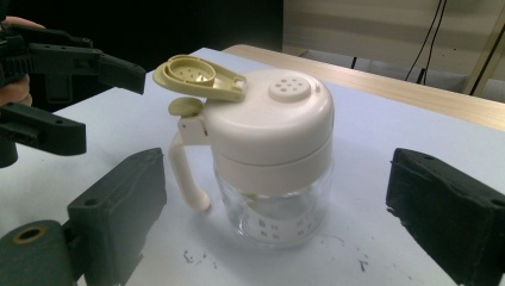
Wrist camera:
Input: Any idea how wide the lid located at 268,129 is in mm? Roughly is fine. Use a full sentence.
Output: The span of the lid located at 268,129 from edge to edge is 72 mm.
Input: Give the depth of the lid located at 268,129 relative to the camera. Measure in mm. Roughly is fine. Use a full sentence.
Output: Measured from the camera, the lid located at 268,129 is 130 mm away.
